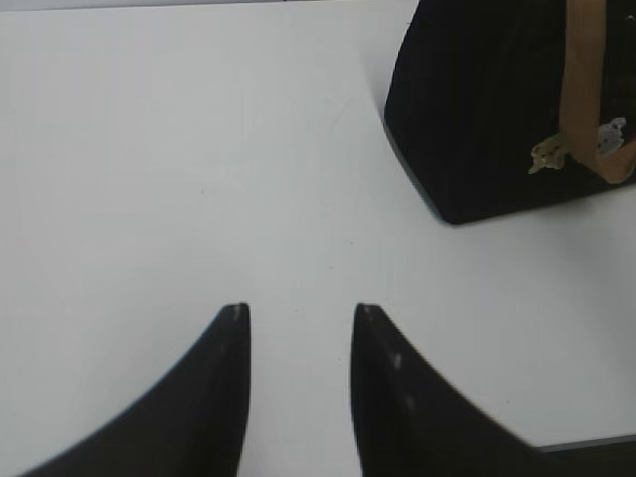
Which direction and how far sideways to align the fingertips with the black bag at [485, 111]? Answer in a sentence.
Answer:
The side-to-side move that centers the gripper on the black bag at [485, 111] is 0.131 meters right.
